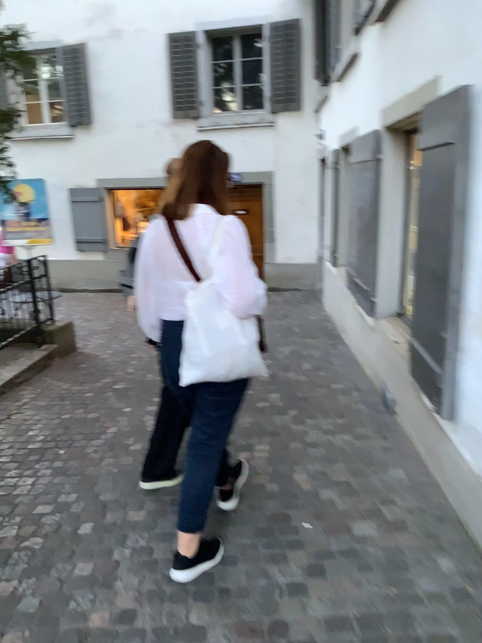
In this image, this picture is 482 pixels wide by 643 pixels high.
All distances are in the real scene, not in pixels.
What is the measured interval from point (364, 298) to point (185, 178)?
3.06 m

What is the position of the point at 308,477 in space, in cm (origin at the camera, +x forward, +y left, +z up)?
(288, -37, -88)

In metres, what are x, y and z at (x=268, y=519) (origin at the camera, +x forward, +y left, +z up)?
(2.50, -0.13, -0.96)

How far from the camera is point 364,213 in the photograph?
4520mm

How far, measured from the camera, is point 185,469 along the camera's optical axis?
6.92 ft

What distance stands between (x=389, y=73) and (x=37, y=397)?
3729 millimetres

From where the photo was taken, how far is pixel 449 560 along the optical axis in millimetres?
2115

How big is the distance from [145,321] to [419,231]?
5.10 feet

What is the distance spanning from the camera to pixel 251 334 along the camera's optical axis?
185 centimetres

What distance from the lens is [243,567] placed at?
85.8 inches

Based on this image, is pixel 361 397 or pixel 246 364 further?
pixel 361 397

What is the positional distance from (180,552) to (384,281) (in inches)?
109

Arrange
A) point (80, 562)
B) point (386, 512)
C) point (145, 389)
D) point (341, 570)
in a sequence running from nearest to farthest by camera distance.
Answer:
point (341, 570)
point (80, 562)
point (386, 512)
point (145, 389)

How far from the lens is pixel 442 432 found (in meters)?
2.54

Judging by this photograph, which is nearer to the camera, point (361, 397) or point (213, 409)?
point (213, 409)

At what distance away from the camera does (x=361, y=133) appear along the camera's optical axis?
450 centimetres

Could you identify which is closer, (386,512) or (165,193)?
(165,193)

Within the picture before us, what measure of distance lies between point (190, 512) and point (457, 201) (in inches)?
66.4

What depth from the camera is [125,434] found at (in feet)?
12.0

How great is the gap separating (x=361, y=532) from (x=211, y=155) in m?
1.70

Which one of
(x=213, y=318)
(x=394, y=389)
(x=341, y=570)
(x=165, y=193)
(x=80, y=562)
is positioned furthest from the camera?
(x=394, y=389)

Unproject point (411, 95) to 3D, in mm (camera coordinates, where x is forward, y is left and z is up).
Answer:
(3115, -1000, 1274)

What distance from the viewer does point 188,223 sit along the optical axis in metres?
1.89
